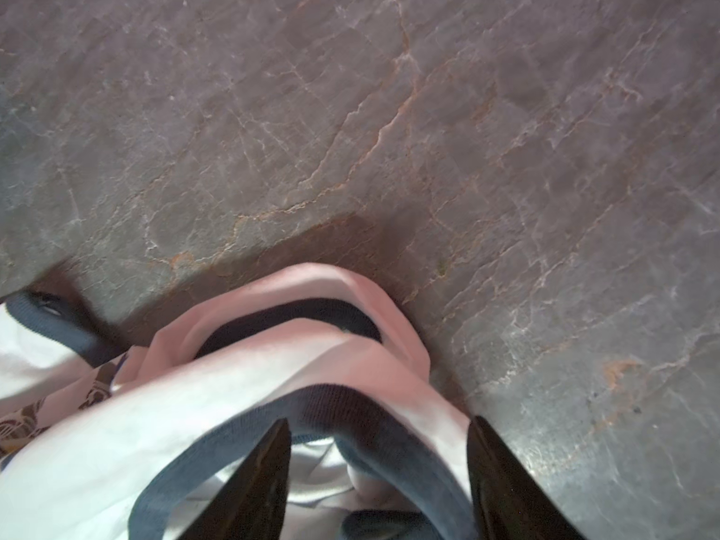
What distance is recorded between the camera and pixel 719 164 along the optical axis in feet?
0.49

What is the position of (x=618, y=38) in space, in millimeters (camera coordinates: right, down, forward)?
(141, -119, 160)

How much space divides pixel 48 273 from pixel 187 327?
135 mm

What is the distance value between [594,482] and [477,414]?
0.06m

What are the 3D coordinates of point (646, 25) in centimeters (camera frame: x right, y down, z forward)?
(15.5, -12.4, 15.8)

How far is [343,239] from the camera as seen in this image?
18.5cm

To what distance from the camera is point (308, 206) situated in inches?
7.46

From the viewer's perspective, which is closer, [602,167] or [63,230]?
[602,167]

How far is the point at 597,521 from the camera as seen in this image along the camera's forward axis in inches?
6.08

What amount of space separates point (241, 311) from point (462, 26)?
0.645 ft

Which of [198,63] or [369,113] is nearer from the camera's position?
[369,113]

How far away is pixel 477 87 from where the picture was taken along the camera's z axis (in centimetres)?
17.3

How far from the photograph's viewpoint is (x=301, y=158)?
19.1 centimetres

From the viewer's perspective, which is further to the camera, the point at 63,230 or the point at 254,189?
the point at 63,230

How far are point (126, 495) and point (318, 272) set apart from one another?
0.12 metres

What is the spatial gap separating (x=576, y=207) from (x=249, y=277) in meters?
0.19

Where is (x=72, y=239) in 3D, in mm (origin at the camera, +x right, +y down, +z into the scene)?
(-195, -20, 219)

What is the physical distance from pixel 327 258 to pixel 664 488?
0.20 metres

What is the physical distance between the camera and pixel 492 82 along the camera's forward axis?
17.2 cm

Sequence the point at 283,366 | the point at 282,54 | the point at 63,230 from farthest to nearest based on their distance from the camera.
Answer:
the point at 63,230 > the point at 282,54 > the point at 283,366

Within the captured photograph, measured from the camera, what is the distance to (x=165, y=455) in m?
0.14

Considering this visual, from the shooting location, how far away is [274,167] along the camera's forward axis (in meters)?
0.19

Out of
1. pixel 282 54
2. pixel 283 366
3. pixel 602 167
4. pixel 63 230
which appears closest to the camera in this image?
pixel 283 366
